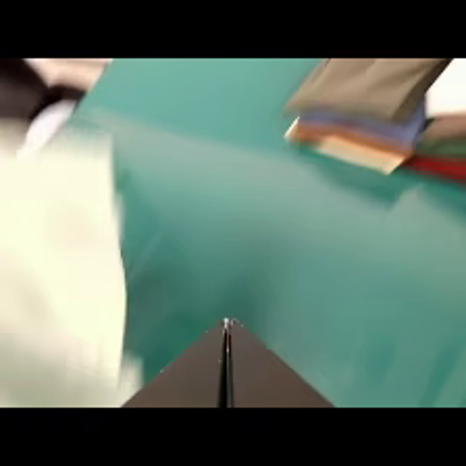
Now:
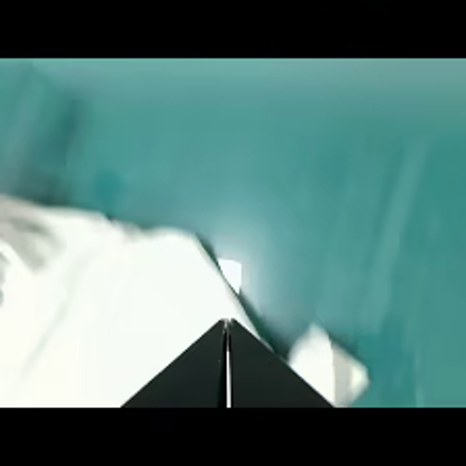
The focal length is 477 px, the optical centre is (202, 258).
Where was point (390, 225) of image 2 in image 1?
out of view
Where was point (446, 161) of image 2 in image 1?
out of view
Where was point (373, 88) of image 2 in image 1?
out of view
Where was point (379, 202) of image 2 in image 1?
out of view
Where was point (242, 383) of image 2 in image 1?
on the gripper
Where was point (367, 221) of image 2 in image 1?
out of view
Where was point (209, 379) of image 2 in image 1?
on the gripper
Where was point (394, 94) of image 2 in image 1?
out of view
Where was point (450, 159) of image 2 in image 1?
out of view
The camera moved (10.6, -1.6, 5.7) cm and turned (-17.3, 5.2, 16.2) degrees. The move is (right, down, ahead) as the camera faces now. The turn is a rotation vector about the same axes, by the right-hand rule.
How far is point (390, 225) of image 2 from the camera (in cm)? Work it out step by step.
Same point in image 1: out of view, so can't triangulate
Depth by eye ≈ 46.4 cm
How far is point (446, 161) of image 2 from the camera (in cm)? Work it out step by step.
Same point in image 1: out of view, so can't triangulate
Depth by eye ≈ 45.8 cm
